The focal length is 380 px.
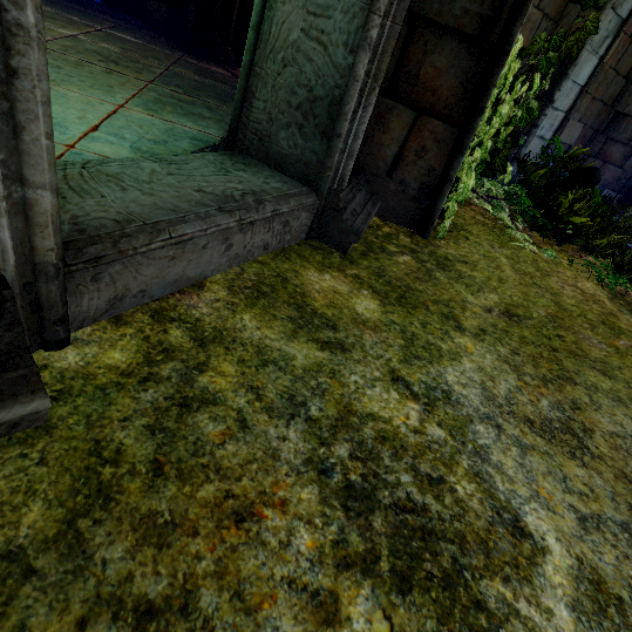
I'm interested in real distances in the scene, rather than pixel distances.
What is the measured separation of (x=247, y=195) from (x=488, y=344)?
5.34ft

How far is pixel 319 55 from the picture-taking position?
6.54ft

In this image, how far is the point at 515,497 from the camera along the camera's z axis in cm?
147

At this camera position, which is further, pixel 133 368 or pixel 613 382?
pixel 613 382

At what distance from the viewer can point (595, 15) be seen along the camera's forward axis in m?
2.70

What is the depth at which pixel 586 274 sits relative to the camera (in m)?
3.64

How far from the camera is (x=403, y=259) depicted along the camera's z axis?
110 inches

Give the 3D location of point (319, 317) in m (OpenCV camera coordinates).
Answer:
(0.01, 0.00, 1.93)

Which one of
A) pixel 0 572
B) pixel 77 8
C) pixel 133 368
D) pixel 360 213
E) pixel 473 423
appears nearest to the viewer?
pixel 0 572

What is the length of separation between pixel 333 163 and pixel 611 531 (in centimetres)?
213

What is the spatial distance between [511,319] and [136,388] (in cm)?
235

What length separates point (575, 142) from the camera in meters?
7.50

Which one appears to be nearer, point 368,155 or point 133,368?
point 133,368

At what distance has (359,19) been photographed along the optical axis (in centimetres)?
185

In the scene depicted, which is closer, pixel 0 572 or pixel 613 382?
pixel 0 572

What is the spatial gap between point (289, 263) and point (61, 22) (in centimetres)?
530

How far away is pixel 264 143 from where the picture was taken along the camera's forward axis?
7.69 feet

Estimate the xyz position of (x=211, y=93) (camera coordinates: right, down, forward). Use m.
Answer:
(-1.30, -2.75, 4.46)

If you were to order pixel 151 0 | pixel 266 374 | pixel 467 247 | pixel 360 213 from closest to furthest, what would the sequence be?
pixel 266 374, pixel 360 213, pixel 467 247, pixel 151 0

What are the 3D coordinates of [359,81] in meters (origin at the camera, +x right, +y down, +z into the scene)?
(0.23, -1.26, 1.98)

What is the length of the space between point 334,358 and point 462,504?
0.73 meters

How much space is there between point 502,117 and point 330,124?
1.45 metres

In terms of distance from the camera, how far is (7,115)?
2.67ft
